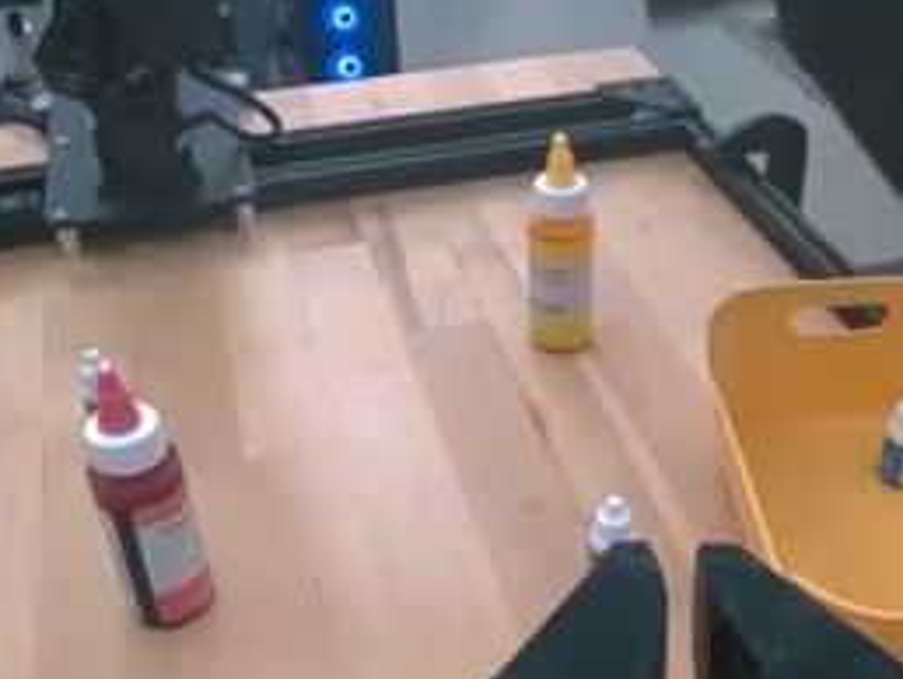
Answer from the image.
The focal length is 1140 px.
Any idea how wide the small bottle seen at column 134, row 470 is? approximately 34 millimetres
